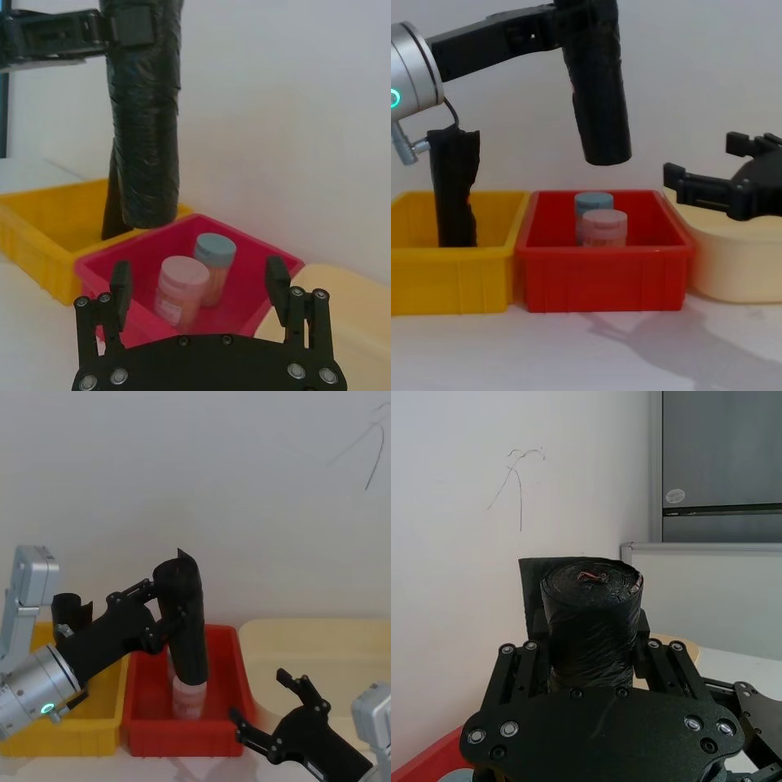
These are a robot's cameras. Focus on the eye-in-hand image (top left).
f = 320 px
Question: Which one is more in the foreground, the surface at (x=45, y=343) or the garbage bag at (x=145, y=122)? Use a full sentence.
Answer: In the comparison between the surface at (x=45, y=343) and the garbage bag at (x=145, y=122), the closer to the camera is the garbage bag at (x=145, y=122).

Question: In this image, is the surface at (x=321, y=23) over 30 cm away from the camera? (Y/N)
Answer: Y.

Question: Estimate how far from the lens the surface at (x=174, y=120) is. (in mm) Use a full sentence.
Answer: From the viewpoint of this photo, the surface at (x=174, y=120) is 207 mm away.

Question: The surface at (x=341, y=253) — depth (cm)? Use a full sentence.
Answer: Seen from the camera, the surface at (x=341, y=253) lies at a depth of 46.3 cm.

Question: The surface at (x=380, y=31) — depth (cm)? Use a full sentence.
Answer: Along the camera's viewing axis, the surface at (x=380, y=31) is 39.7 cm out.

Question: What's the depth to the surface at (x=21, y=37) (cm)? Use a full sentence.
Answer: In camera coordinates, the surface at (x=21, y=37) has a depth of 16.2 cm.

